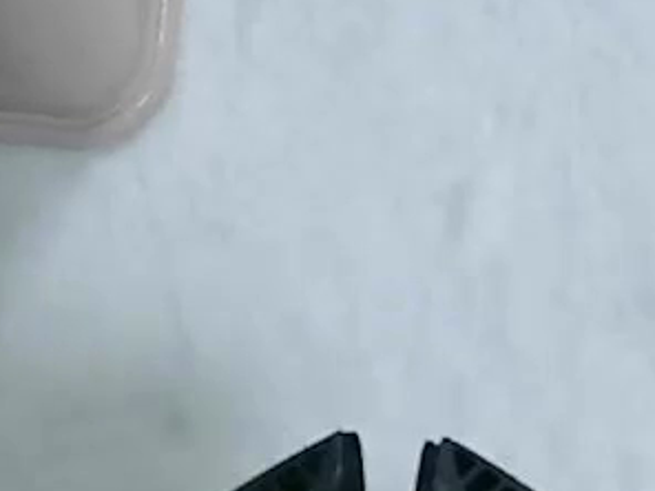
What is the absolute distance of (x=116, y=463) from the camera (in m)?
0.190

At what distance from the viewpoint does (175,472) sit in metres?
0.188

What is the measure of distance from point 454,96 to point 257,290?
0.054 meters

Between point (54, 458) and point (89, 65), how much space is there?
0.073 meters

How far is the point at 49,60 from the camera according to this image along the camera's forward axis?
17.3 cm

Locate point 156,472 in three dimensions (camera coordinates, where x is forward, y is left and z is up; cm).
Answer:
(18.9, 3.2, -4.3)

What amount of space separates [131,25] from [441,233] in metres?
0.068

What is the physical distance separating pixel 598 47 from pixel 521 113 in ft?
0.066

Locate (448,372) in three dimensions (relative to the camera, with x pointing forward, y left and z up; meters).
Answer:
(0.188, -0.023, -0.024)

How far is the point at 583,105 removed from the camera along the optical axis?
195mm

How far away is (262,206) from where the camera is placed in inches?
7.75

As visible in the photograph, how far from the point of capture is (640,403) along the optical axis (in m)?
0.183

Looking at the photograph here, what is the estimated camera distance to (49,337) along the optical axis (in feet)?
0.641

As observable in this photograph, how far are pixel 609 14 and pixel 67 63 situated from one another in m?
0.102

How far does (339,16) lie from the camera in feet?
0.665

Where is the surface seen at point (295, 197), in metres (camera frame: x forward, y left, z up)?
(0.196, 0.006, 0.009)

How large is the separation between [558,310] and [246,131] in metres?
0.070

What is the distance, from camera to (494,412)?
7.30 inches
